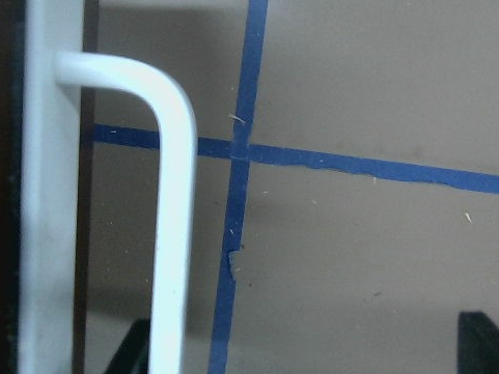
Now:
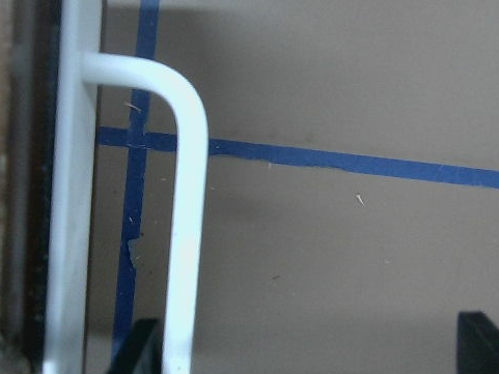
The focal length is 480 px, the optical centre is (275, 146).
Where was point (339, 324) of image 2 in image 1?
[441, 344]
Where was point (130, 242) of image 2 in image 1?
[230, 254]
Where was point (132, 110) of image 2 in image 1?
[235, 121]
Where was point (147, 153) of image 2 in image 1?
[250, 165]
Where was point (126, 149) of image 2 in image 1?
[229, 161]
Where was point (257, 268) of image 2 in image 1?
[358, 285]
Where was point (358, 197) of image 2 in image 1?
[466, 215]
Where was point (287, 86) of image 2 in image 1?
[396, 99]
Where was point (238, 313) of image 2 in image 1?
[337, 329]
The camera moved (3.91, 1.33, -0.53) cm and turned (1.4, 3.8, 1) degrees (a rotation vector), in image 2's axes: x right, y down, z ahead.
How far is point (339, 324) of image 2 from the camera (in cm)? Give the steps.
Match in image 1: (441, 344)
Lens distortion: small
Without the rotation = (441, 344) rotated by (-1.4, -3.8, -1) degrees = (411, 351)
Parallax in x = 411 - 339 = 72 px
Pixels from centre = 411 - 275 = 136 px
Depth = (focal length * move right - pixels from centre * move ahead) / parallax = (480 * 3.91 - 136 * (-0.53)) / 72 = (1876.8 - (-72.08)) / 72 = 1948.88 / 72 = 27.1 cm
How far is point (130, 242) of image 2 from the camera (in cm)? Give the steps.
Match in image 1: (230, 254)
Lens distortion: small
Without the rotation = (230, 254) rotated by (-1.4, -3.8, -1) degrees = (199, 268)
Parallax in x = 199 - 130 = 69 px
Pixels from centre = 199 - 275 = -76 px
Depth = (focal length * move right - pixels from centre * move ahead) / parallax = (480 * 3.91 - (-76) * (-0.53)) / 69 = (1876.8 - 40.28) / 69 = 1836.52 / 69 = 26.6 cm
